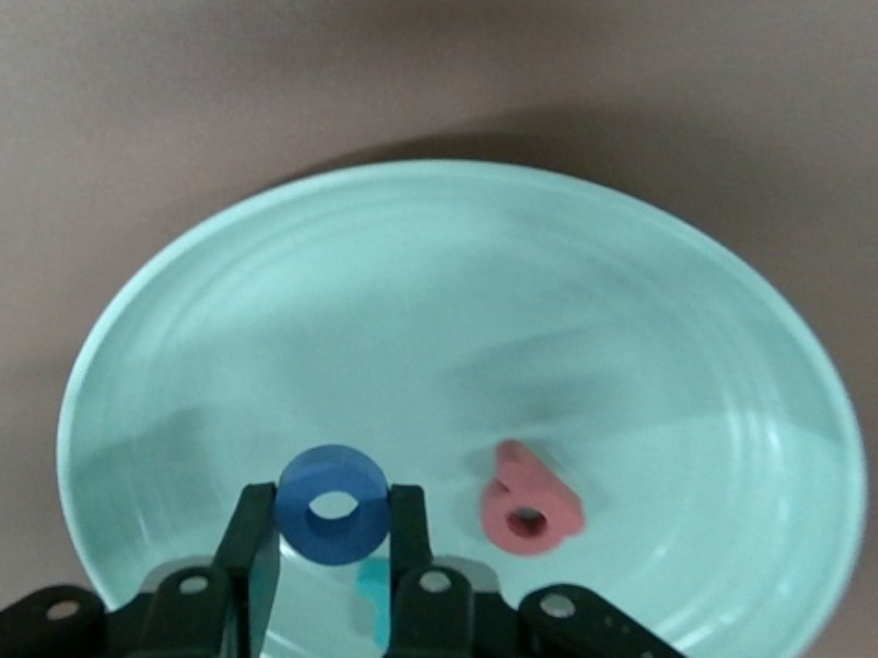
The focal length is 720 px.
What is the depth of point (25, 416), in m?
0.207
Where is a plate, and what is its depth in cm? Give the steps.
Pixel: (417, 312)
Edge pixels: (79, 356), (862, 458)
Size in the image = √((862 - 79)² + (458 - 356)²) = 790 px
Actual size ≈ 17.9 cm
Depth = focal length × actual size / size in the image = 720 × 17.9 / 790 = 16.3 cm
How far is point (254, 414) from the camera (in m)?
0.194
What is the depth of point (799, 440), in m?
0.166
